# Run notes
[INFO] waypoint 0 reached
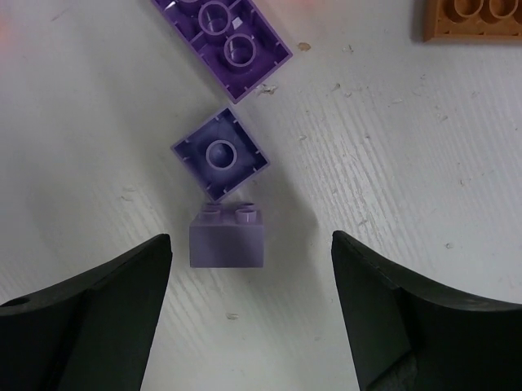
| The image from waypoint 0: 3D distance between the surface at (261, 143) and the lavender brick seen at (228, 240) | 5.3 cm |
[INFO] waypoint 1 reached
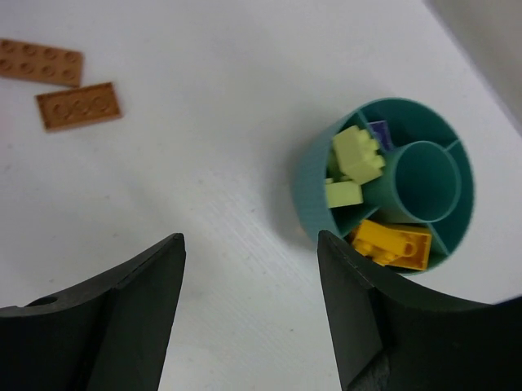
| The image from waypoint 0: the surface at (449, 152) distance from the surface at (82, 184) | 18.8 cm |
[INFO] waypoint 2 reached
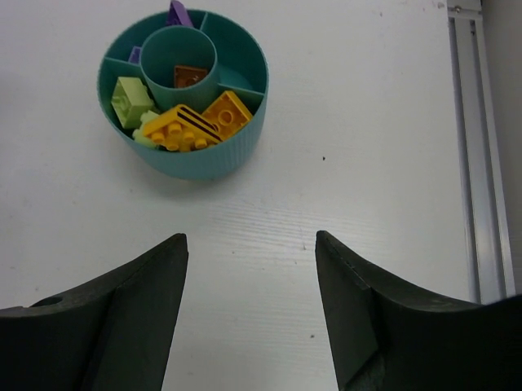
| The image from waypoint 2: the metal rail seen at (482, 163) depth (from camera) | 39.6 cm |
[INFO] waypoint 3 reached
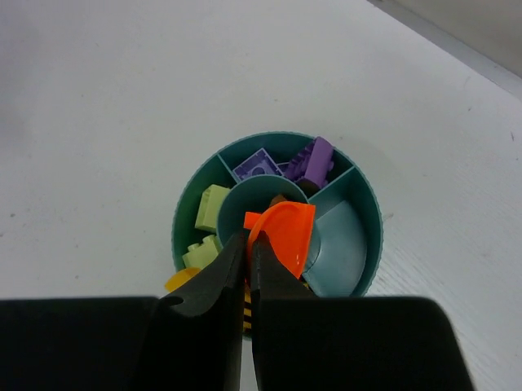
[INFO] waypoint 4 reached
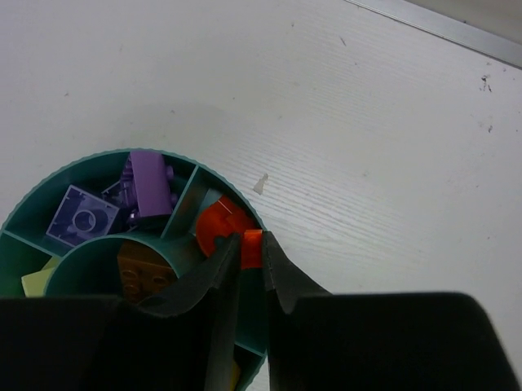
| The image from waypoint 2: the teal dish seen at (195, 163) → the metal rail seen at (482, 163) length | 34.8 cm |
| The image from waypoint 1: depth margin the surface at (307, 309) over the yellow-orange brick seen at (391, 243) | 11.7 cm |
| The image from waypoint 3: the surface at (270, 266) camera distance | 10.0 cm |
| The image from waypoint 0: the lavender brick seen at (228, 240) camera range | 13.8 cm |
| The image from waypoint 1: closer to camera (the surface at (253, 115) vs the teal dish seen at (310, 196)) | The teal dish seen at (310, 196) |
